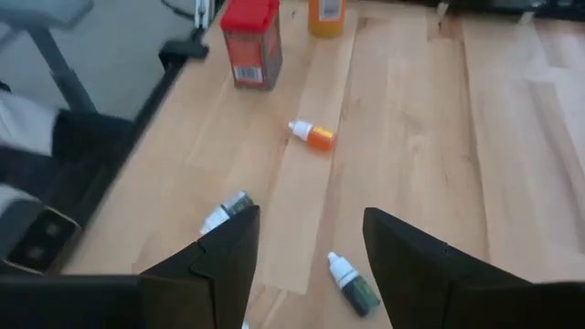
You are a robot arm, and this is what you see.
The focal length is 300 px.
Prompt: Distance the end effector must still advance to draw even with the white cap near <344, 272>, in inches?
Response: The along-axis distance from the fingertips to the white cap near <344, 272> works out to 3.2 in.

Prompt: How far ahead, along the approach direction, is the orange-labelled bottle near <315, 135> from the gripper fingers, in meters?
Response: For the fingertips to be even with the orange-labelled bottle near <315, 135>, the arm must advance 0.179 m.

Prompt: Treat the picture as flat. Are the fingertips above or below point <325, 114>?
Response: The fingertips appear below point <325, 114> in the picture.

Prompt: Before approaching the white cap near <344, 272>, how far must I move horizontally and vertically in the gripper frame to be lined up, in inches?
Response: In the gripper frame, pointing the fingers straight at the white cap near <344, 272> calls for a shift of 1.1 in to the right and 3.7 in down.

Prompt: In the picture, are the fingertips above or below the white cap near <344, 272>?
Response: The fingertips appear above the white cap near <344, 272> in the picture.

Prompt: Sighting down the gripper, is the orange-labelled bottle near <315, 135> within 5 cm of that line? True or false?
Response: True

